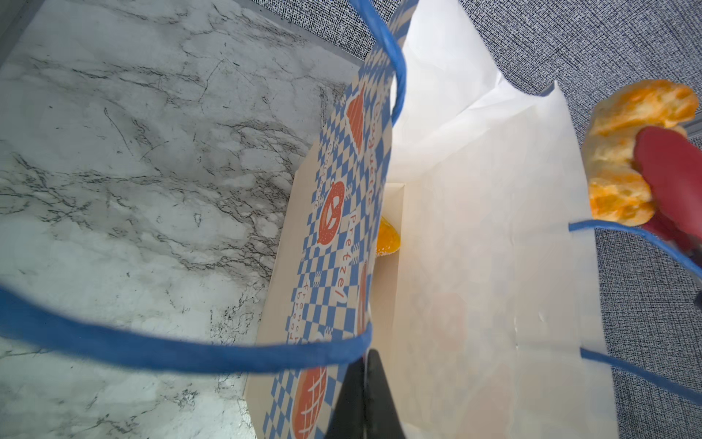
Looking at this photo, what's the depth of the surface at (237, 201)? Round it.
about 32 cm
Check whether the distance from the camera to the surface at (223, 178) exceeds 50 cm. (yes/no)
no
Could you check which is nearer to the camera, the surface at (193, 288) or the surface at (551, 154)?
the surface at (551, 154)
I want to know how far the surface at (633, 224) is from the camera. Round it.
about 21 cm
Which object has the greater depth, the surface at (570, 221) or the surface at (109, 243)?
the surface at (109, 243)
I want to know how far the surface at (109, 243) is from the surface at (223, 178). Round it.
about 13 cm
